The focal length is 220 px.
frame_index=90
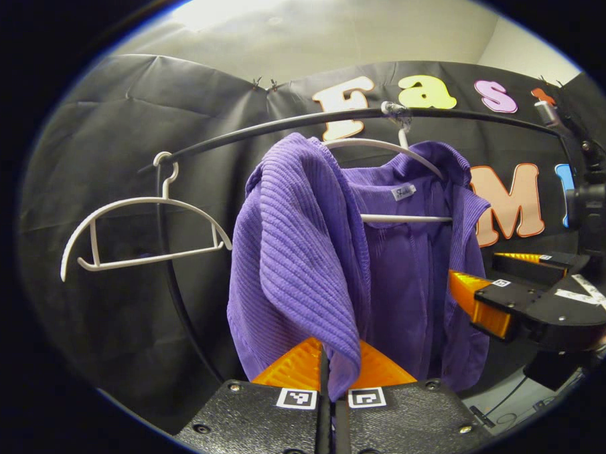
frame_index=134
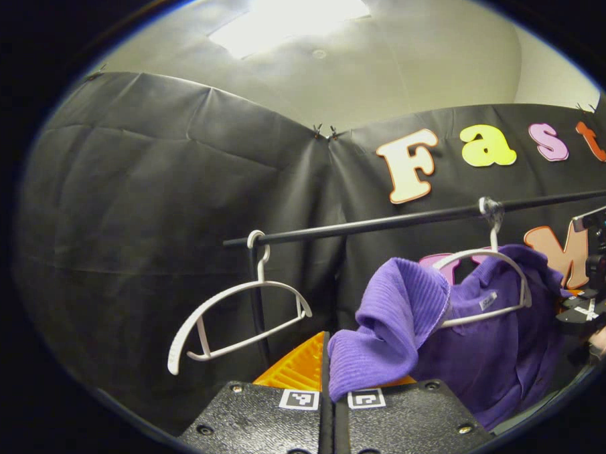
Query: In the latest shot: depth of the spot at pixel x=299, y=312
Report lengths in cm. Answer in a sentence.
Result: The range from the camera to the spot at pixel x=299, y=312 is 42.9 centimeters.
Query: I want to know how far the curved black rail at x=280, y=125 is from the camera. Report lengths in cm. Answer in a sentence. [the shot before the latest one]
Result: The curved black rail at x=280, y=125 appears at a camera distance of 24.9 centimeters.
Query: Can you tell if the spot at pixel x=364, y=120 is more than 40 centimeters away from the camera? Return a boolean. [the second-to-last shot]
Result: true
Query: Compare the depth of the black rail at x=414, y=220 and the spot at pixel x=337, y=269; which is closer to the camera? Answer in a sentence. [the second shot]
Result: Of the black rail at x=414, y=220 and the spot at pixel x=337, y=269, the shallower in depth is the black rail at x=414, y=220.
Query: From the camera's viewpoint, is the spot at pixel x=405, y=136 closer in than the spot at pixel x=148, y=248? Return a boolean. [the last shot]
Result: false
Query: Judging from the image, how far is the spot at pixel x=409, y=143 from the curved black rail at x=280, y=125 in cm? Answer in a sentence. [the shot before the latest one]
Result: The distance from the spot at pixel x=409, y=143 to the curved black rail at x=280, y=125 is 54.0 centimeters.
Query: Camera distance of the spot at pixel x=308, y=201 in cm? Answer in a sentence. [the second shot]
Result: The distance from the camera to the spot at pixel x=308, y=201 is 81.6 centimeters.
